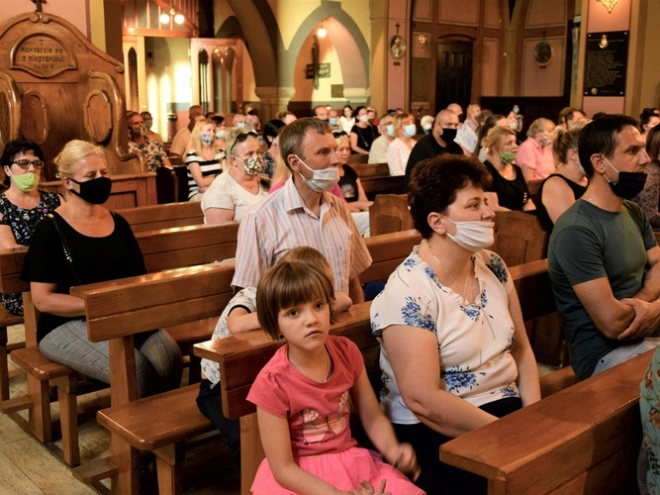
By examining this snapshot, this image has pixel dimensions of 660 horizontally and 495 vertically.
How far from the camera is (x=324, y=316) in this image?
202 cm

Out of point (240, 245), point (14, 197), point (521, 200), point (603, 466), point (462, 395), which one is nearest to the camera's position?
point (603, 466)

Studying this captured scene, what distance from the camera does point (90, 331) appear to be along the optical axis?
2.78 meters

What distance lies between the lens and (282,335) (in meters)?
2.16

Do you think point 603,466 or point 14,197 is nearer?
point 603,466

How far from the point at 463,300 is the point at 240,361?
2.21 ft

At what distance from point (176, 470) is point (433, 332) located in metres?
1.15

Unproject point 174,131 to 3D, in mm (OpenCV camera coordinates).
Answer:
(-3651, -2732, 18059)

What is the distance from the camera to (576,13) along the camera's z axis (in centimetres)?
1694

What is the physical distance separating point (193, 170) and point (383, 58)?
30.7 feet

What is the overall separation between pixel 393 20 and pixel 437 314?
45.5 feet

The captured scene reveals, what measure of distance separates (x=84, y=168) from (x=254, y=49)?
42.2ft

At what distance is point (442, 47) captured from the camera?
16837mm

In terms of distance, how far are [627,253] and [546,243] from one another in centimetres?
163

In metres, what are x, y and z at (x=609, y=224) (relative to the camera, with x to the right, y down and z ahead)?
(1.02, -0.08, 2.82)

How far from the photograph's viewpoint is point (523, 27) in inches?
722

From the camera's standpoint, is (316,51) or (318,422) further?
(316,51)

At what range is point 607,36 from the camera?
12.8 metres

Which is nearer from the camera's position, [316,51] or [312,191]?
[312,191]

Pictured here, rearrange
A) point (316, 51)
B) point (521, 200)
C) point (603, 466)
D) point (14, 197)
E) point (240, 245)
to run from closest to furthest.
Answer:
point (603, 466), point (240, 245), point (14, 197), point (521, 200), point (316, 51)

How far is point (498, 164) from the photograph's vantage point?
566 centimetres

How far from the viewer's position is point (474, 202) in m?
2.30

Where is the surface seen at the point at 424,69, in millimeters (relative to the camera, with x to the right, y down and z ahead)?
(2006, -3753, 16286)
